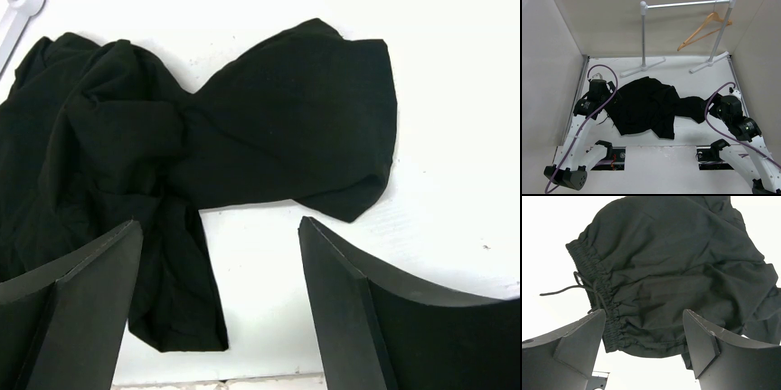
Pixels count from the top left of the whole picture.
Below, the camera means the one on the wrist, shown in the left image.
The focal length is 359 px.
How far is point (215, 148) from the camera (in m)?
0.350
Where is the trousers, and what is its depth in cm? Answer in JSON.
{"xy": [213, 132], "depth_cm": 34.8}
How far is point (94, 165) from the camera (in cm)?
35.5
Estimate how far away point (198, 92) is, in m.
0.350
